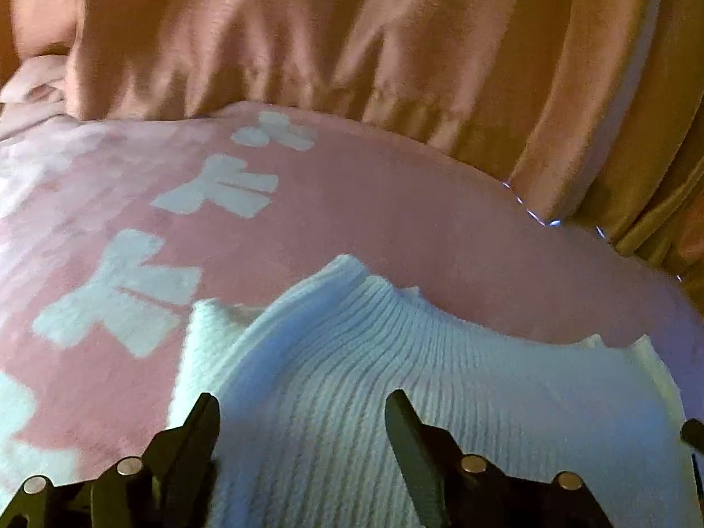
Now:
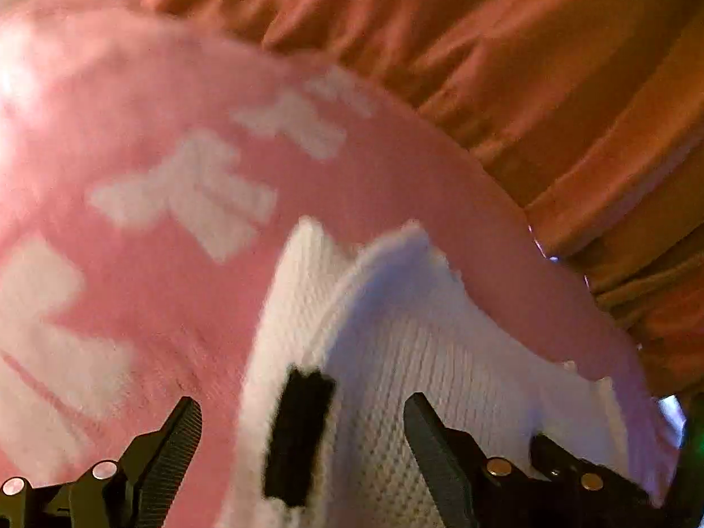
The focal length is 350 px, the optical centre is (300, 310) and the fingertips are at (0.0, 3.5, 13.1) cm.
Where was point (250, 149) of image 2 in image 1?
[174, 232]
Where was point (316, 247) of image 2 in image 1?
[208, 328]
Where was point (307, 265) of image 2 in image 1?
[201, 347]
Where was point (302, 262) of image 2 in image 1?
[197, 345]
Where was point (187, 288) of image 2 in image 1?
[115, 388]
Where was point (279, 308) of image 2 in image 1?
[186, 391]
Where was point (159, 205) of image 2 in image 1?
[89, 317]
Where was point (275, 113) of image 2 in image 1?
[200, 184]
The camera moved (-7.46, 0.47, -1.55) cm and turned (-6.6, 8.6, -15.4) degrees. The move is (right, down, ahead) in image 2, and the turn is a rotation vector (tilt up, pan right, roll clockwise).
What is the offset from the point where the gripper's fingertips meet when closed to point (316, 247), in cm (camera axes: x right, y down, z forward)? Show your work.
In image 1: (208, 328)
Lens distortion: small
With the camera's turn undone = (208, 328) rotated by (6.6, -8.6, 15.4) degrees = (153, 254)
Parallax in x = 153 - 316 = -163 px
Pixels from centre = 153 - 300 = -147 px
Depth = (focal length · move right - pixels from centre · move ahead) / parallax = (350 · (-7.46) - (-147) · (-1.55)) / (-163) = (-2611 - 227.85) / (-163) = -2838.85 / (-163) = 17.4 cm
Right of the camera = (x - centre x) · depth / focal length = (316 - 300) · 17.4 / 350 = 0.8 cm
Down from the camera = (y - centre y) · depth / focal length = (247 - 310) · 17.4 / 350 = -3.1 cm
From the fingertips = (right, down, depth) - fingertips = (0.8, -3.1, 17.4) - (0.0, 3.5, 13.1) = (0.8, -6.6, 4.3) cm
If I closed now, would that point be between the fingertips? no
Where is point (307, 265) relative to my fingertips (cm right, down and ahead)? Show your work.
In image 1: (201, 347)
Lens distortion: small
With the camera's turn undone = (201, 347) rotated by (6.6, -8.6, 15.4) degrees = (141, 271)
Parallax in x = 141 - 307 = -166 px
Pixels from centre = 141 - 300 = -159 px
Depth = (focal length · move right - pixels from centre · move ahead) / parallax = (350 · (-7.46) - (-159) · (-1.55)) / (-166) = (-2611 - 246.45) / (-166) = -2857.45 / (-166) = 17.2 cm
Right of the camera = (x - centre x) · depth / focal length = (307 - 300) · 17.2 / 350 = 0.3 cm
Down from the camera = (y - centre y) · depth / focal length = (265 - 310) · 17.2 / 350 = -2.2 cm
From the fingertips = (right, down, depth) - fingertips = (0.3, -2.2, 17.2) - (0.0, 3.5, 13.1) = (0.3, -5.7, 4.1) cm
If I closed now, would that point be between the fingertips? no
